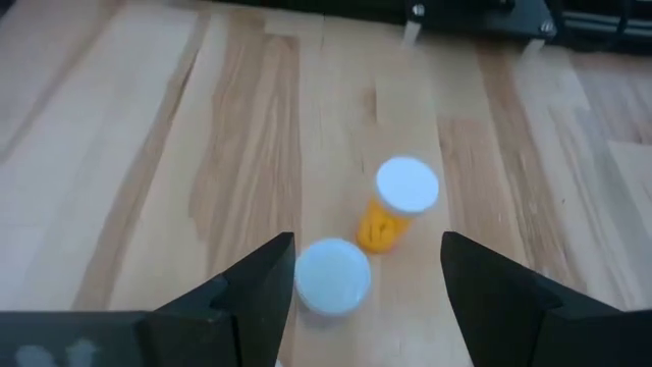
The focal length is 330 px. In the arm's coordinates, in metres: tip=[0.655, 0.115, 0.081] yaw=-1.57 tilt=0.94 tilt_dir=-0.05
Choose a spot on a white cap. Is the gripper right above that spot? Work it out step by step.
White cap: pixel (333, 270)
Spot straight below the gripper: (354, 253)
Error right in the picture ≈ -0.007 m
Error up in the picture ≈ -0.006 m
Picture right, in the arm's axes = (cos(yaw), sin(yaw)) = (cos(-1.57), sin(-1.57)) = (0.001, -1.000)
Picture up, in the arm's axes = (-sin(yaw), cos(yaw)) = (1.000, 0.001)
Move = error right × picture right + error up × picture up = -0.007 × (0.001, -1.000) + (-0.006) × (1.000, 0.001) = (-0.006, 0.007) m
New position = tip + move = (0.655, 0.115) + (-0.006, 0.007) = (0.649, 0.122) m
Distance to move = √((-0.006)² + 0.007²) = 0.009 m
Lined up (within 0.02 m)? 0.009 < 0.02, so yes
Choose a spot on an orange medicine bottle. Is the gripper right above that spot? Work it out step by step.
Orange medicine bottle: pixel (405, 178)
Spot straight below the gripper: (354, 253)
Error right in the picture ≈ 0.023 m
Error up in the picture ≈ 0.033 m
Picture right, in the arm's axes = (cos(yaw), sin(yaw)) = (cos(-1.57), sin(-1.57)) = (0.001, -1.000)
Picture up, in the arm's axes = (-sin(yaw), cos(yaw)) = (1.000, 0.001)
Move = error right × picture right + error up × picture up = 0.023 × (0.001, -1.000) + 0.033 × (1.000, 0.001) = (0.033, -0.023) m
New position = tip + move = (0.655, 0.115) + (0.033, -0.023) = (0.688, 0.092) m
Distance to move = √(0.033² + (-0.023)²) = 0.040 m
Lined up (within 0.02 m)? 0.040 ≥ 0.02, so no
